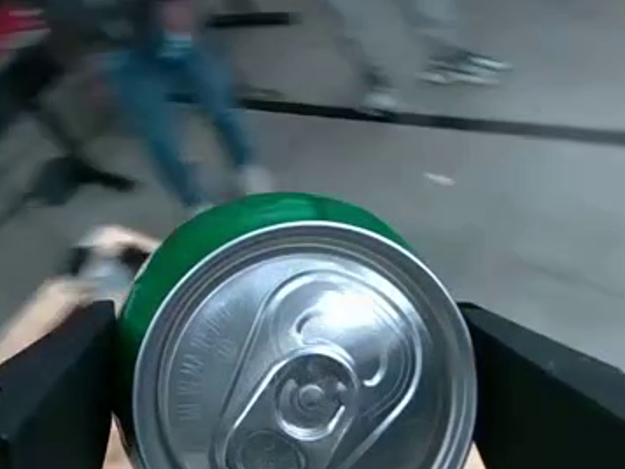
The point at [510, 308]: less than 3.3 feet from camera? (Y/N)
N
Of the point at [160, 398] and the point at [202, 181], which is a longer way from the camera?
the point at [202, 181]
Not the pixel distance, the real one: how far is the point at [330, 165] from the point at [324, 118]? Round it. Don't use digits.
one foot
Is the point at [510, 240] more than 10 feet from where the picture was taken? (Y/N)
N
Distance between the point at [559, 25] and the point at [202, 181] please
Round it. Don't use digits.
five feet
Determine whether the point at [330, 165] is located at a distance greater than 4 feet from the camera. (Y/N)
Y
